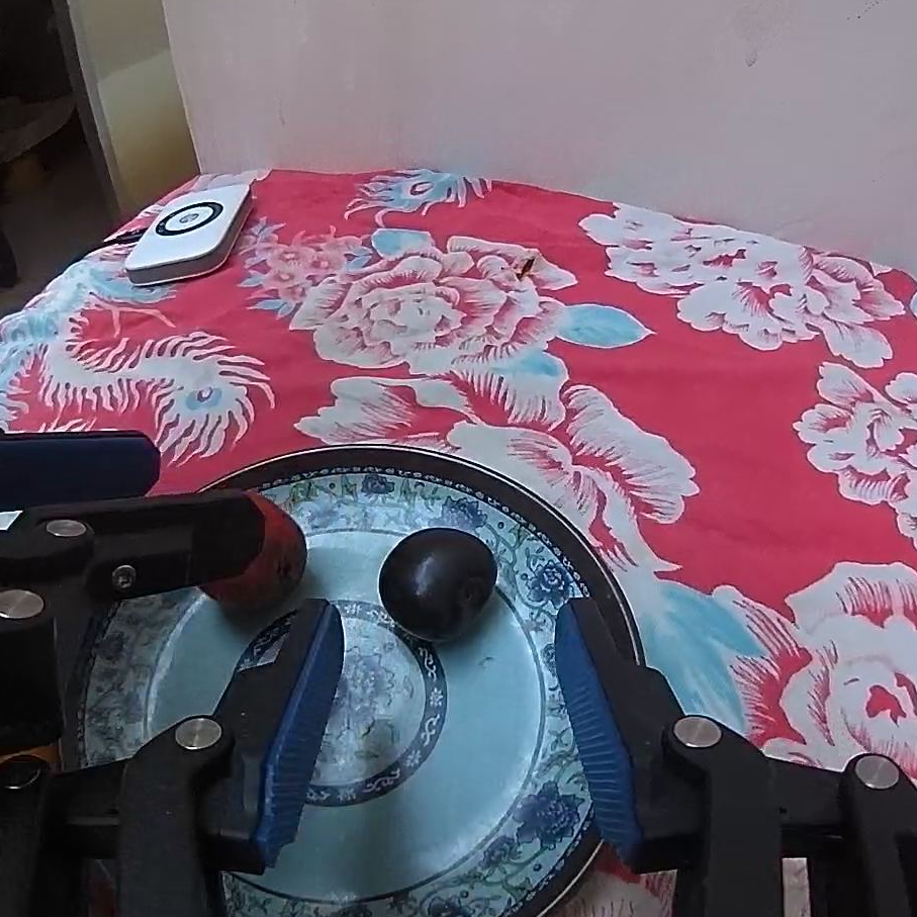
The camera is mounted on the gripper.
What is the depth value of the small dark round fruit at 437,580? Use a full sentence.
The depth of the small dark round fruit at 437,580 is 14 cm.
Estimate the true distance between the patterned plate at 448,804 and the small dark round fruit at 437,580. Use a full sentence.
The Euclidean distance from the patterned plate at 448,804 to the small dark round fruit at 437,580 measures 5 cm.
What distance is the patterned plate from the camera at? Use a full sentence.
From the lens, the patterned plate is about 12 cm away.
